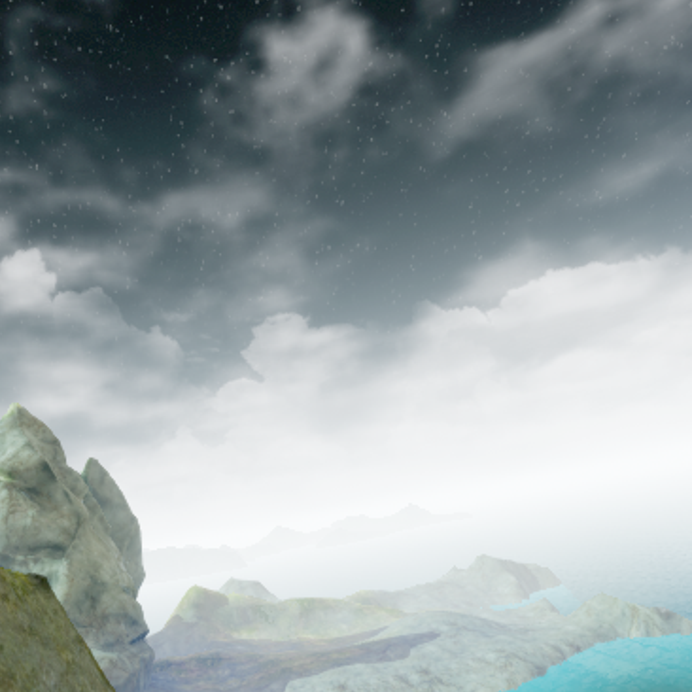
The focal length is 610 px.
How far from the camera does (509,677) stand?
48.8m

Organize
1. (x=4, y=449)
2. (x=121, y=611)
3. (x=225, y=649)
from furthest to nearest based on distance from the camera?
(x=225, y=649), (x=4, y=449), (x=121, y=611)

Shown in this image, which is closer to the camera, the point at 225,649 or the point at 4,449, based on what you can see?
the point at 4,449

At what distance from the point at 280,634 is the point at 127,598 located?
90.2 feet

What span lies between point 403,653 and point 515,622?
21.8 meters

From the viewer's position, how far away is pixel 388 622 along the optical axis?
226ft

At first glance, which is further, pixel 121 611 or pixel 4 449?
pixel 4 449

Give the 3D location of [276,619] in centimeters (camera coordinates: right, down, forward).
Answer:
(-912, 3595, 7396)

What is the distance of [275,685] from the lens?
48.6m

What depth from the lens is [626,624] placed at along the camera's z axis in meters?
58.9

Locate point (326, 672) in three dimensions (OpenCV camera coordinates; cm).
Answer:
(-181, 2894, 4976)

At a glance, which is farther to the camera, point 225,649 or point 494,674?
point 225,649

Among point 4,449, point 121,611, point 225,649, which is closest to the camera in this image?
point 121,611

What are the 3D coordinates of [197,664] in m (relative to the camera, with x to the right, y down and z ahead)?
(-15.02, 32.35, 55.78)

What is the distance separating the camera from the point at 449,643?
182 feet

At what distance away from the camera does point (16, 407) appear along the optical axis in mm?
59444

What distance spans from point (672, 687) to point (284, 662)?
3517cm

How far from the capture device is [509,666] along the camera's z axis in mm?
50192

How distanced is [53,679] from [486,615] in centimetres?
7519

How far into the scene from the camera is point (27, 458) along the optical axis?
5417 cm

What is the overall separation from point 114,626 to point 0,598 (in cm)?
4754

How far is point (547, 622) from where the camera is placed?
211ft

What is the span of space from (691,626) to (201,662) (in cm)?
4683
